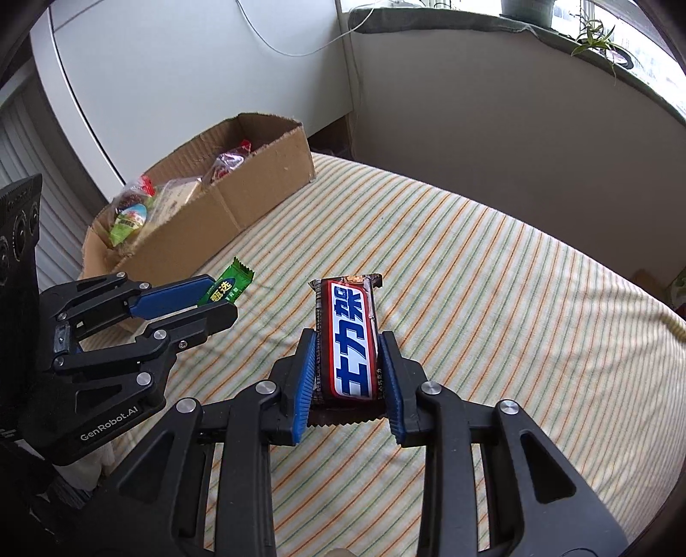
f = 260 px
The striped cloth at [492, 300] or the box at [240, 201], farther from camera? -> the box
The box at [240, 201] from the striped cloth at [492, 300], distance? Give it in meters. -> 0.217 meters
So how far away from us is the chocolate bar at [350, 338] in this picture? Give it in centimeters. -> 10.8 centimeters
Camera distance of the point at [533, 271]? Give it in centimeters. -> 16.8 centimeters
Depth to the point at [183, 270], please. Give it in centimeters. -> 20.5 centimeters
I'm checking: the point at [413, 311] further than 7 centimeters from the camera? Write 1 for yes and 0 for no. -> 1
